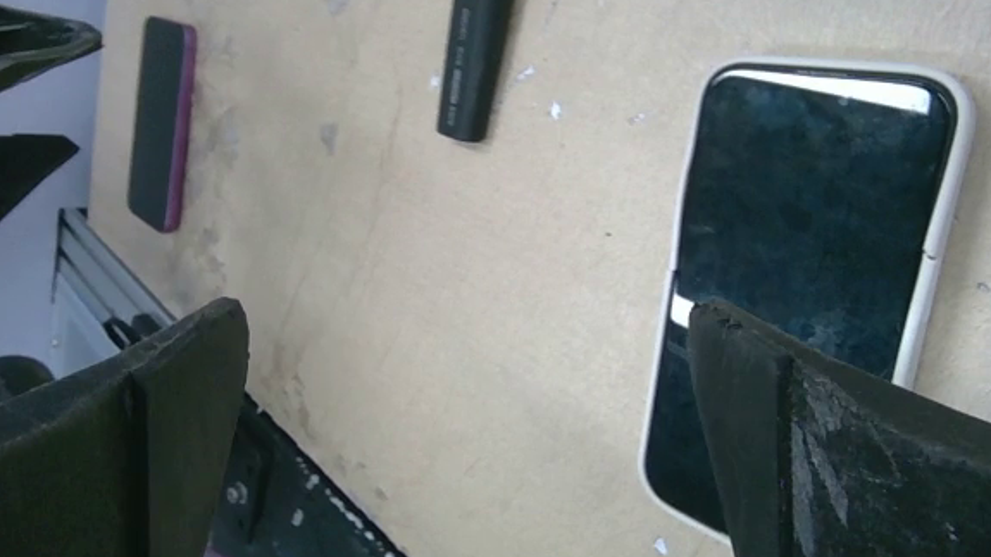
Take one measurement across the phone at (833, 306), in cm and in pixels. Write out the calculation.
Real size ≈ 7.4 cm
Edges: (669, 269), (926, 328)
Size in the image = √((926 − 669)² + (328 − 269)²) = 264 px
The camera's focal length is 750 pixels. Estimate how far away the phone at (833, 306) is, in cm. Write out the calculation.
Distance = focal length × real size / size in the image = 750 × 7.4 / 264 = 21.0 cm
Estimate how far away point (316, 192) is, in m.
0.408
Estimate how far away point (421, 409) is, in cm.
35.6
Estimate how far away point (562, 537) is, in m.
0.299
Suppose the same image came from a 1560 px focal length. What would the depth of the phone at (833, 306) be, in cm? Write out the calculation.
Distance = focal length × real size / size in the image = 1560 × 7.4 / 264 = 43.7 cm
